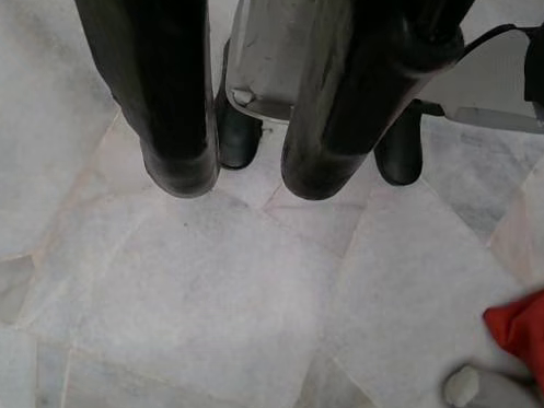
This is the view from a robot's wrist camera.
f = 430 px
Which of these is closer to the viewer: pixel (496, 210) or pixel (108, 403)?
Pixel (108, 403)
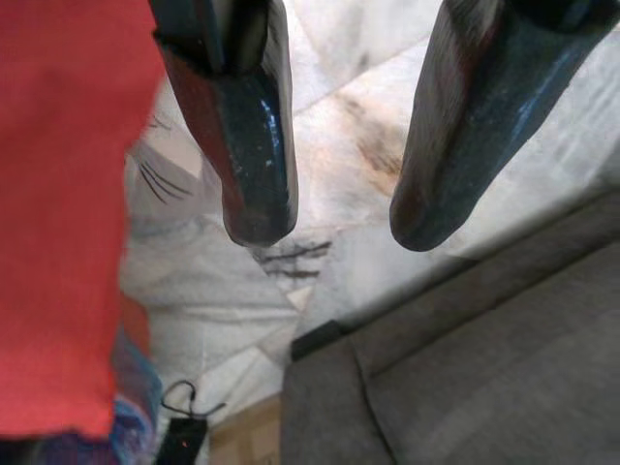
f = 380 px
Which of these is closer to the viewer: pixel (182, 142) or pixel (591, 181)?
Pixel (182, 142)
